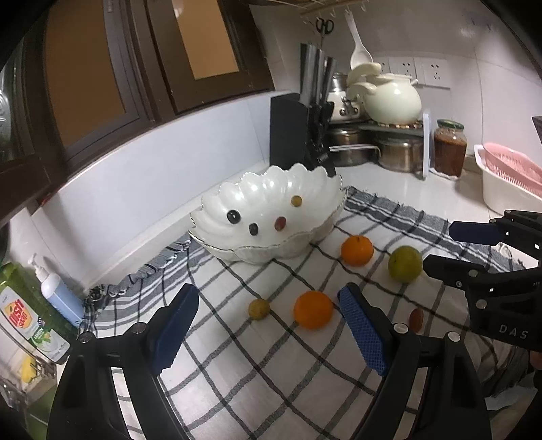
distance the small yellow fruit seen at <259, 309> to the green fruit seen at <405, 263> - 7.3 inches.
distance the checked cloth seen at <278, 372> to the white scalloped bowl seen at <315, 217> - 10.6 inches.
distance the red date seen at <416, 319> to the black knife block seen at <298, 132> - 15.8 inches.
distance the surface at <120, 130> to the surface at <122, 264> - 13.6 inches.
distance the surface at <260, 242> to the surface at <302, 52> - 14.4 inches.
distance the surface at <354, 259> to the surface at <411, 251> - 3.1 inches.
depth at the green fruit seen at <405, 263> - 8.2 inches.
